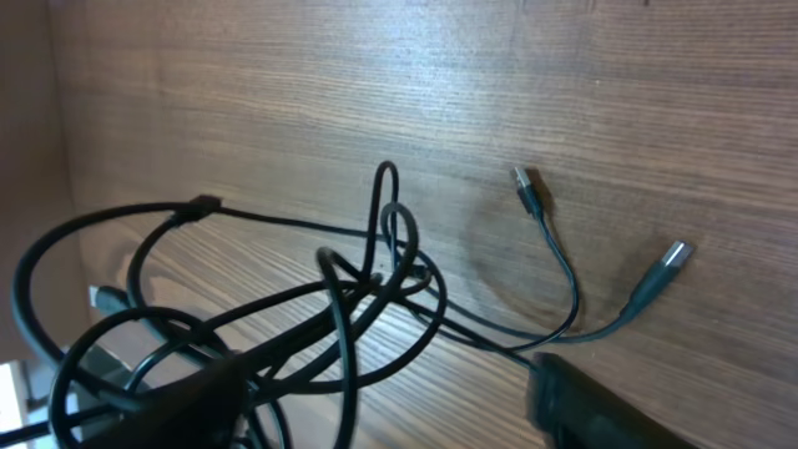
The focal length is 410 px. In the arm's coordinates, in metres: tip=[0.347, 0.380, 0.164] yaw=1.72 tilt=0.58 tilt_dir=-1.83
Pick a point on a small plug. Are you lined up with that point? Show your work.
Small plug: pixel (528, 193)
Where the gripper would land: (546, 232)
Offset right in the picture ≈ -0.013 m
Offset up in the picture ≈ 0.022 m
Picture right, in the arm's axes = (cos(yaw), sin(yaw)) = (cos(1.72), sin(1.72)) = (-0.149, 0.989)
Picture up, in the arm's axes = (-sin(yaw), cos(yaw)) = (-0.989, -0.149)
Move = offset right * picture right + offset up * picture up = -0.013 * (-0.149, 0.989) + 0.022 * (-0.989, -0.149) = (-0.020, -0.016) m
Goal = tip + move = (0.347, 0.380) + (-0.020, -0.016) = (0.327, 0.364) m
Length of the move = sqrt((-0.020)^2 + (-0.016)^2) = 0.026 m
Lined up (within 0.02 m)? 0.026 >= 0.02, so no
